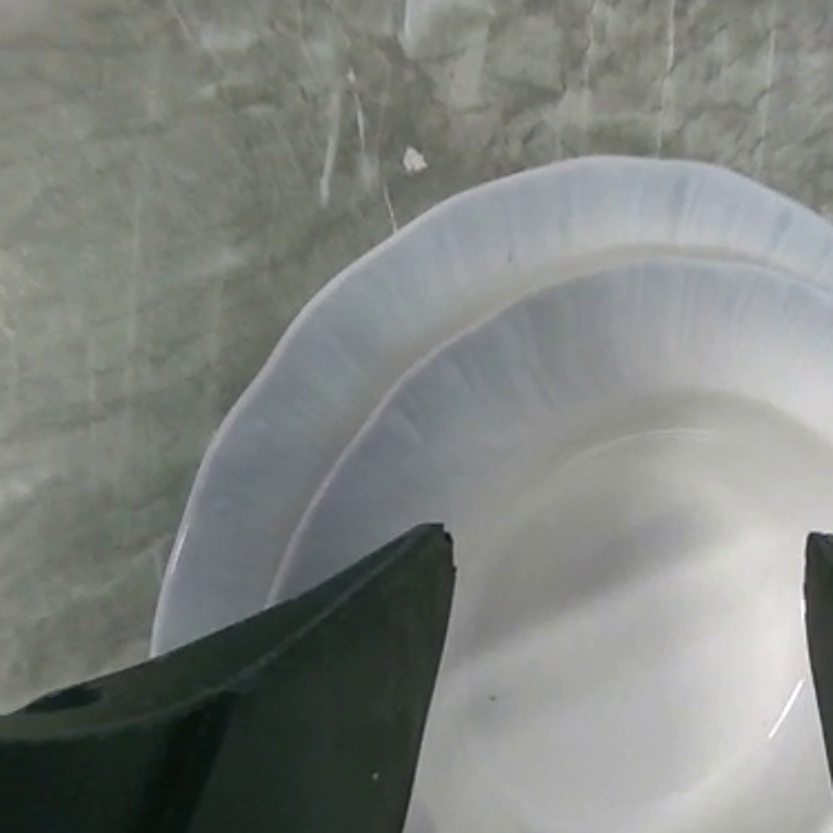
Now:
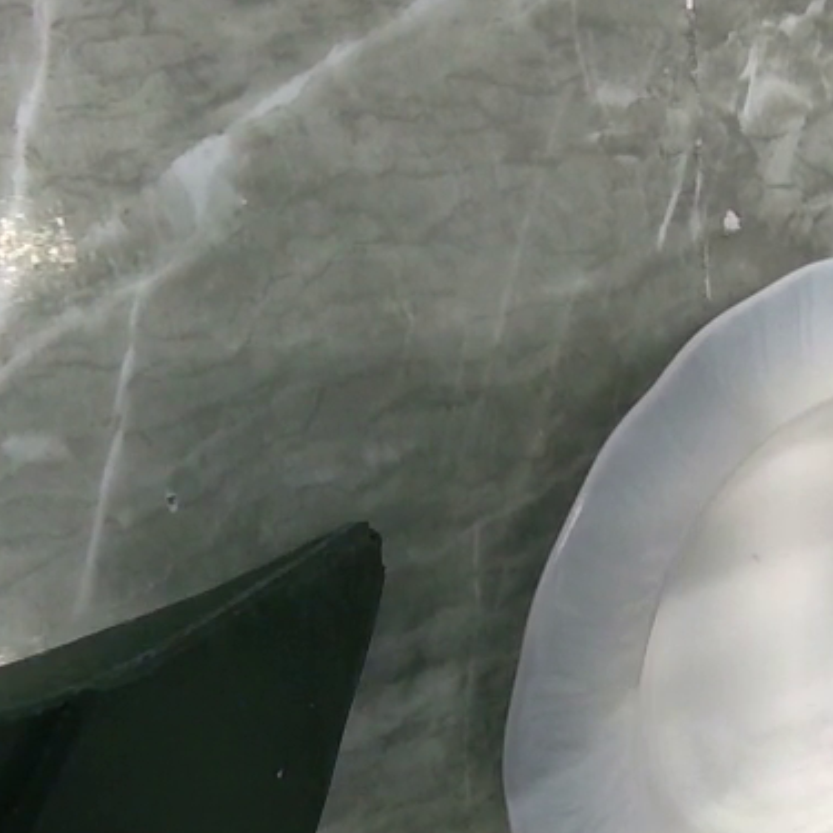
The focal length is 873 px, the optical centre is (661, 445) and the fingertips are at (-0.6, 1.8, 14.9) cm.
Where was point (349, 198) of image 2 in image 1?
out of view
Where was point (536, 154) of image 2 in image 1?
[134, 122]
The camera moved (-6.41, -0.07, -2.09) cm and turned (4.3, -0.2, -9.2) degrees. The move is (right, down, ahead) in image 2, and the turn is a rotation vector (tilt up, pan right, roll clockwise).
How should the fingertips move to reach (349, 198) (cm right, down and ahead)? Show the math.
Same point in image 1: out of view, so can't triangulate
Depth by eye ≈ 17.4 cm
Right of the camera = (x - centre x) · depth / focal length = (349 - 661) · 17.4 / 873 = -6.2 cm
Down from the camera = (y - centre y) · depth / focal length = (198 - 445) · 17.4 / 873 = -4.9 cm
Offset = (right, down, depth) - fingertips = (-6.2, -4.9, 17.4) - (-0.6, 1.8, 14.9) = (-5.6, -6.7, 2.5) cm
Is that point where the fingertips would close? no
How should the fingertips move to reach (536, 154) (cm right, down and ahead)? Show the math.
Same point in image 1: (134, 122)
Lens distortion: small
Without the rotation = (134, 122) rotated by (-4.3, 0.2, 9.2) degrees = (204, 118)
Parallax in x = 204 - 536 = -332 px
Pixels from centre = 204 - 661 = -457 px
Depth = (focal length · move right - pixels from centre · move ahead) / parallax = (873 · (-6.41) - (-457) · (-2.09)) / (-332) = (-5595.93 - 955.13) / (-332) = -6551.06 / (-332) = 19.7 cm
Right of the camera = (x - centre x) · depth / focal length = (536 - 661) · 19.7 / 873 = -2.8 cm
Down from the camera = (y - centre y) · depth / focal length = (154 - 445) · 19.7 / 873 = -6.6 cm
Offset = (right, down, depth) - fingertips = (-2.8, -6.6, 19.7) - (-0.6, 1.8, 14.9) = (-2.2, -8.4, 4.8) cm
Is that point where the fingertips would close? no
